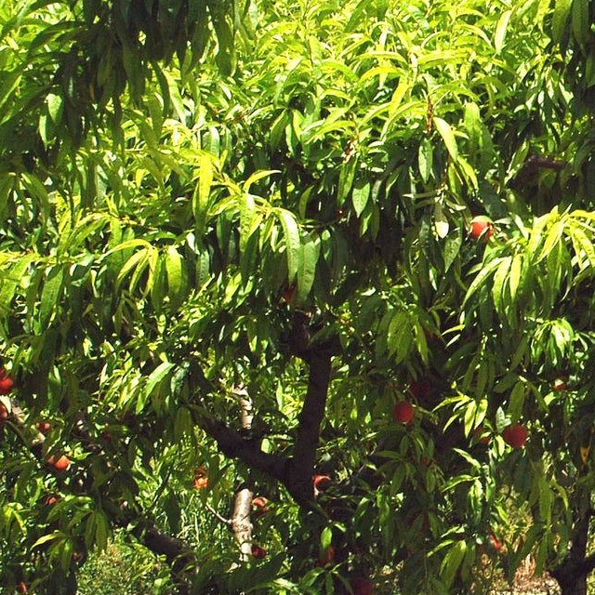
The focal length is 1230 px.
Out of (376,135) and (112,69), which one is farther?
(376,135)

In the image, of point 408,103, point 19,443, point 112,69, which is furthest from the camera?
point 19,443

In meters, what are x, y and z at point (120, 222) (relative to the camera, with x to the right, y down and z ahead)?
(-0.38, -0.16, 2.65)

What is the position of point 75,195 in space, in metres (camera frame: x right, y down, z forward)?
(-0.49, -0.23, 2.77)

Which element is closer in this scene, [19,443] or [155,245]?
[155,245]

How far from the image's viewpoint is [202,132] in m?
2.72

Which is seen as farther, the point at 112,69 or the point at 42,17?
the point at 42,17

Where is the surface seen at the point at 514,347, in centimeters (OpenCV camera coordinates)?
(43, 10, 245)

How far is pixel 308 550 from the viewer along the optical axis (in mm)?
3361

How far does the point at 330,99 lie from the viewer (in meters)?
2.72

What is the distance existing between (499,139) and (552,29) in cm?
41

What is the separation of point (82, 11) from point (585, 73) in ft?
3.41

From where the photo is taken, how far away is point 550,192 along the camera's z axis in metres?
2.81

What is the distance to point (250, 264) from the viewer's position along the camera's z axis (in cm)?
236

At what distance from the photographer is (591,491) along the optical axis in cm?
354

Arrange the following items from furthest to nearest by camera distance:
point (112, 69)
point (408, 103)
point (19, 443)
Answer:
point (19, 443) → point (408, 103) → point (112, 69)

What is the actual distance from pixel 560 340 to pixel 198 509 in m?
5.33

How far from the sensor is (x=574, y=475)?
130 inches

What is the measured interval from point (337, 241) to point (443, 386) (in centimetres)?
76

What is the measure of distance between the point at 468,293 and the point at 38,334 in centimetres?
91

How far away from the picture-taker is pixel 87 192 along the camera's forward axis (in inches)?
83.5

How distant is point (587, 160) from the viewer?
259 cm

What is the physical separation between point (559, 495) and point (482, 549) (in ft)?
0.75
